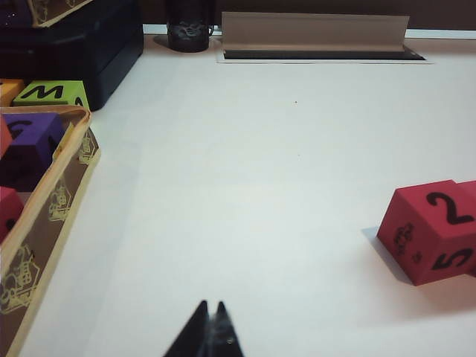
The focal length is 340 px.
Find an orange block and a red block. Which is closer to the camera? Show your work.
Orange block: pixel (10, 87), depth: about 35.2 cm
Red block: pixel (427, 230), depth: about 22.3 cm
Depths: 22.3 < 35.2
Closer: red block
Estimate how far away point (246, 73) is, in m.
0.55
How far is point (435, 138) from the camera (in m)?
0.41
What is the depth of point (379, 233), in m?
0.27
